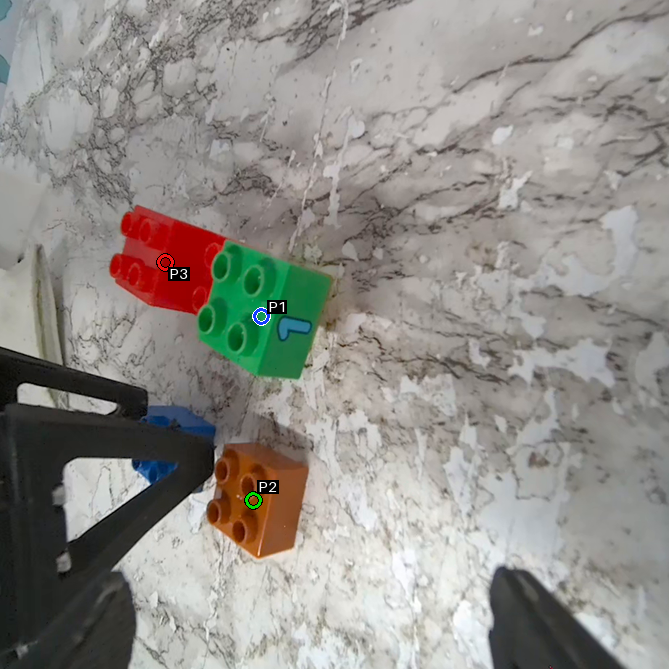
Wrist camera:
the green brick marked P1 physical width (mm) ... 33
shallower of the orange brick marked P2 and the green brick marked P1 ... green brick
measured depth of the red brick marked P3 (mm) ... 174
